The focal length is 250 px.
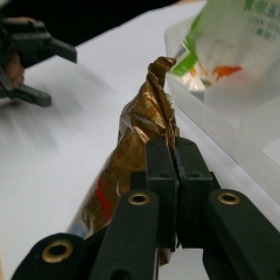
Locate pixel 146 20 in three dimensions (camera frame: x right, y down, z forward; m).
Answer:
(0.014, -0.252, 0.533)

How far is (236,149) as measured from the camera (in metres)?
0.231

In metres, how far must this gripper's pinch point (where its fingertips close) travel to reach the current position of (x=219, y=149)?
0.170

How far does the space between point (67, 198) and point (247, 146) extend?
18.7 cm

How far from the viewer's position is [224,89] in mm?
246

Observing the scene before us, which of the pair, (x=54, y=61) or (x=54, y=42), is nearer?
(x=54, y=42)

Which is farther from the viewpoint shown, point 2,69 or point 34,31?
point 34,31

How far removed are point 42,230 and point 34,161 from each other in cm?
9.9

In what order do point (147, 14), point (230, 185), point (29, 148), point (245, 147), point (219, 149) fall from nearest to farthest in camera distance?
point (245, 147) < point (230, 185) < point (219, 149) < point (29, 148) < point (147, 14)

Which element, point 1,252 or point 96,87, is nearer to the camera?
point 1,252

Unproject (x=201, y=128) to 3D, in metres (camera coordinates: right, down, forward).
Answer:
(0.071, -0.013, 0.292)

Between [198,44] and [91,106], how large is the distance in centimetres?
18.2

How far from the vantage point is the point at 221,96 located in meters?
0.249

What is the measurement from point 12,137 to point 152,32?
315mm

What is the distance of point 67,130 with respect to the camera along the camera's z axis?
1.143 feet

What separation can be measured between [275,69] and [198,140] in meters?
0.111

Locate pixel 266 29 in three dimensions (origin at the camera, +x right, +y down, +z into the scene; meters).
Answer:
(0.117, -0.102, 0.229)

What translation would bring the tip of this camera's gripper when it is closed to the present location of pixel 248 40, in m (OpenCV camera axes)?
(0.091, -0.101, 0.124)

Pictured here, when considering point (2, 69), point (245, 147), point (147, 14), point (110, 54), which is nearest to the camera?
point (245, 147)

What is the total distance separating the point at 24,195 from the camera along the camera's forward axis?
28.7cm

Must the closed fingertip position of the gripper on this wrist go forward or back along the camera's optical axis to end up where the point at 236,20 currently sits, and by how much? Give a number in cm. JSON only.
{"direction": "forward", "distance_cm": 11.1}

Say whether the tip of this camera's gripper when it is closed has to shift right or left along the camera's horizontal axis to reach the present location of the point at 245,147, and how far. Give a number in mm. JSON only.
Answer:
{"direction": "right", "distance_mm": 75}

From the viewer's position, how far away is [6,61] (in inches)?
13.14

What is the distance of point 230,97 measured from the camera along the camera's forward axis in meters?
0.257

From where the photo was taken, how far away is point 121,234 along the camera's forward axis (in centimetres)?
5.7

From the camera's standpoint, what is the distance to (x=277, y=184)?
193mm
